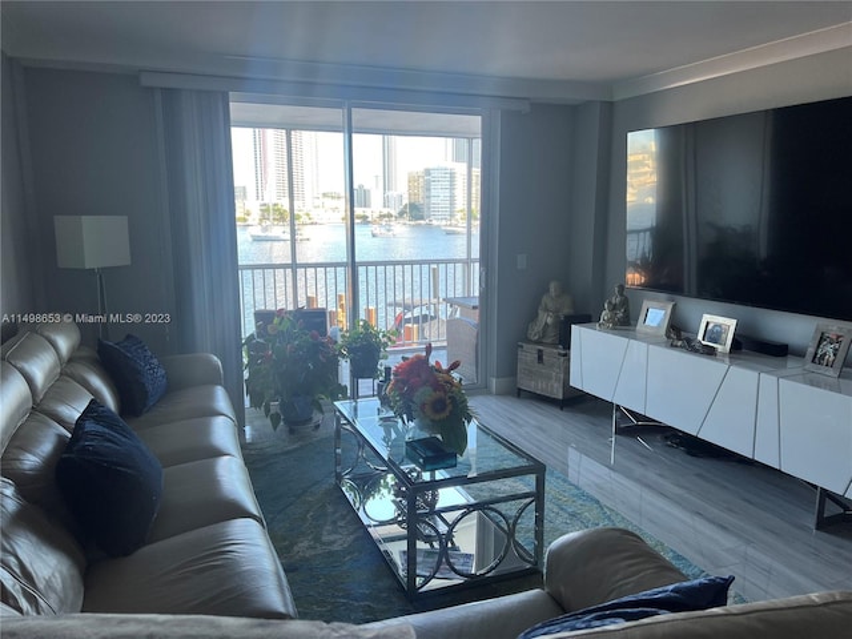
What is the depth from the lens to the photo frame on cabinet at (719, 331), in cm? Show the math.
Edge pixels: (725, 317), (717, 352)
Actual size parallel to the image plane: about 20.6 cm
Size in pixels = sqrt((725 - 717)^2 + (352 - 317)^2) = 36 px
Focal length: about 620 px
Depth = focal length * actual size / size in pixels = 620 * 20.6 / 36 = 354.8 cm
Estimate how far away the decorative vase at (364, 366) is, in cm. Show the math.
Edge pixels: (349, 366), (378, 366)
Actual size parallel to the image plane: about 17.0 cm
Size in pixels = 378 - 349 = 29 px
Depth = focal length * actual size / size in pixels = 620 * 17.0 / 29 = 363.4 cm
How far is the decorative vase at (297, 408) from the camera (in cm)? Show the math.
Edge pixels: (280, 410), (314, 410)
Actual size parallel to the image plane: about 22.2 cm
Size in pixels = 314 - 280 = 34 px
Depth = focal length * actual size / size in pixels = 620 * 22.2 / 34 = 404.8 cm
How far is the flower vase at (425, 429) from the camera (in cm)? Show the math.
Edge pixels: (404, 437), (441, 436)
Actual size parallel to the image plane: about 15.0 cm
Size in pixels = sqrt((441 - 404)^2 + (437 - 436)^2) = 37 px
Depth = focal length * actual size / size in pixels = 620 * 15.0 / 37 = 251.4 cm
